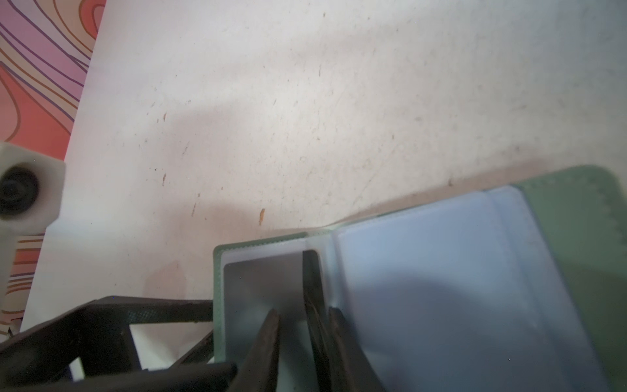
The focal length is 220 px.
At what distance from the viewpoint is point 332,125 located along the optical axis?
0.397 ft

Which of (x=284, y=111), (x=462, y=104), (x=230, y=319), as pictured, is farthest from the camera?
(x=284, y=111)

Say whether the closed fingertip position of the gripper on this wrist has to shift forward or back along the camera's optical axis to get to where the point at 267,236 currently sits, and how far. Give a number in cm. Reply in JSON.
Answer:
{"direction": "forward", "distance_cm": 3.6}

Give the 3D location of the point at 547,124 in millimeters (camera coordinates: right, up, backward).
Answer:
(88, 23, -78)

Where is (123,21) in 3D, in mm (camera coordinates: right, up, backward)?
(-274, 252, -340)

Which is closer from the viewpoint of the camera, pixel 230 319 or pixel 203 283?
pixel 230 319

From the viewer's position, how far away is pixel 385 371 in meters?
0.08

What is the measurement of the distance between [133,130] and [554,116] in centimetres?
33.4

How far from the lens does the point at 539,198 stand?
0.07m

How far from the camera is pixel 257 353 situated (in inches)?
2.67

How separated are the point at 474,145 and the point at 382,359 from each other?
0.09 metres

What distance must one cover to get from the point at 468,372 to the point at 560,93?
0.10 m

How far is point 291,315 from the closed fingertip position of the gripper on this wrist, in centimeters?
0.7

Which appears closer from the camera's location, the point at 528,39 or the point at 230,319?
the point at 528,39

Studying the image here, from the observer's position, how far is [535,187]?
0.07 meters

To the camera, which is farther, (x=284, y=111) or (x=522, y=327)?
(x=284, y=111)

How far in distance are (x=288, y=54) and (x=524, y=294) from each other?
16.2cm

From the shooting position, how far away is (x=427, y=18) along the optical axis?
0.344ft

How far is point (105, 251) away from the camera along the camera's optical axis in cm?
23.6

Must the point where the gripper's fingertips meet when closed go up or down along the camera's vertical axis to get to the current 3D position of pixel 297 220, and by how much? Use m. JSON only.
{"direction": "up", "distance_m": 0.037}

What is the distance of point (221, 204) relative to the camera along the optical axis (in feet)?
0.51

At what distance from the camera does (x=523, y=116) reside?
0.08 meters

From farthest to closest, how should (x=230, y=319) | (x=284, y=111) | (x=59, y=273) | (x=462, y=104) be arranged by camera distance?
(x=59, y=273) → (x=284, y=111) → (x=230, y=319) → (x=462, y=104)

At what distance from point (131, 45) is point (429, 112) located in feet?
1.28

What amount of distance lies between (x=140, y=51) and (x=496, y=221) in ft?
1.27

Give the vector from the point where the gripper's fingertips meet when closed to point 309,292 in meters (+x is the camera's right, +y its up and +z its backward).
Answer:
(0.005, 0.010, -0.004)

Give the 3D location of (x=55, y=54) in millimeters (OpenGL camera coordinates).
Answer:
(-440, 238, -393)
